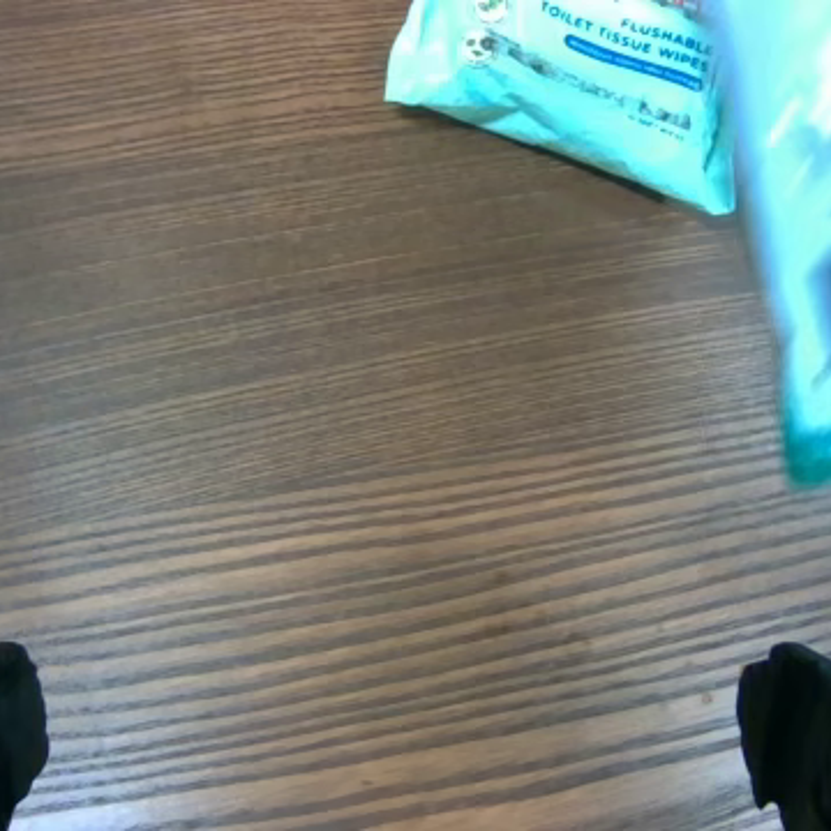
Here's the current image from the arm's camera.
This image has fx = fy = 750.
How far is the package located at <582, 77> laterally from where the fingertips are? A rough figure will do. -> 6 cm to the right
How far forward must the end effector still travel before its fingertips draw level with the package located at <582, 77>? A rough figure will do. -> 20 cm
The package located at <582, 77> relative to the end effector axis, up/down, as seen from the wrist camera? A rough figure will do. -> 6 cm up
